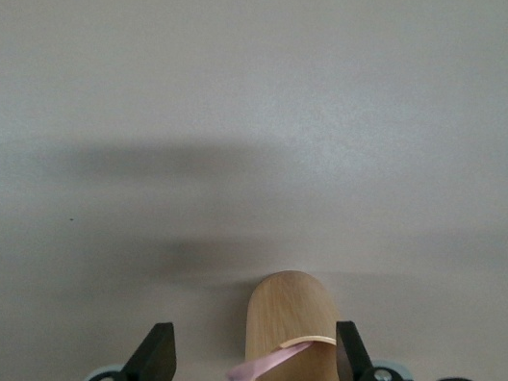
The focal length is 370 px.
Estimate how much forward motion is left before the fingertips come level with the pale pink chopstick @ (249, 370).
around 5.0 centimeters
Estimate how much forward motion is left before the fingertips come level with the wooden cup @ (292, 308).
around 9.4 centimeters
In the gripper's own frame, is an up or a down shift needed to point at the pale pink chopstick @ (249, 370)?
down
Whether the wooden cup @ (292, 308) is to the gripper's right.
yep
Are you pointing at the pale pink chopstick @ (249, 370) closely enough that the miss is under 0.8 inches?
nope
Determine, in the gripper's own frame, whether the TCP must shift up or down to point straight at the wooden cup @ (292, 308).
down
